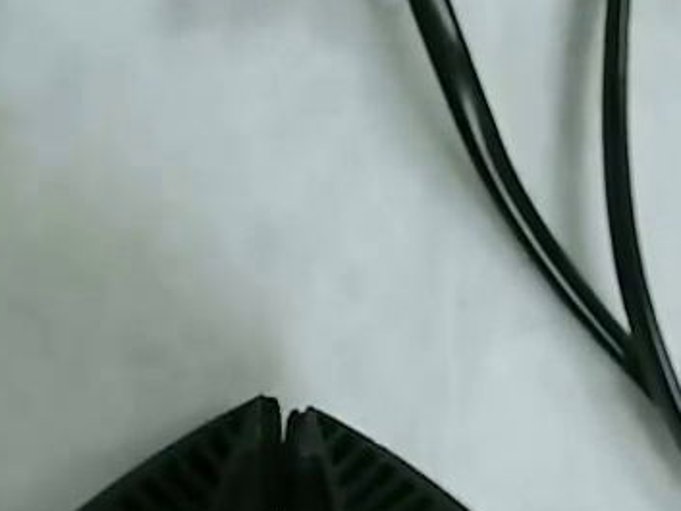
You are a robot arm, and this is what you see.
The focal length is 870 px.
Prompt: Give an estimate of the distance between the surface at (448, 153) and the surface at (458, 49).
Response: approx 1.7 centimetres

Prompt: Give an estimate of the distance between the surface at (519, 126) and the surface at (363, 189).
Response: approx 2.7 centimetres

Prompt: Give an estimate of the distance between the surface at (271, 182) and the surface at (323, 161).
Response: approx 0.9 centimetres

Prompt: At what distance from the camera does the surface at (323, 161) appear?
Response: Roughly 13.4 centimetres from the viewpoint.

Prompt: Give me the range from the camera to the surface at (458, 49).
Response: Estimated at 12.8 centimetres.

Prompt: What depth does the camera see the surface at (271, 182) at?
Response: Approximately 13.3 centimetres.

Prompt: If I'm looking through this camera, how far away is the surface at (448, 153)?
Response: Close to 13.8 centimetres.

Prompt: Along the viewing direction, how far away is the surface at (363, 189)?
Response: The camera is 13.6 centimetres from the surface at (363, 189).

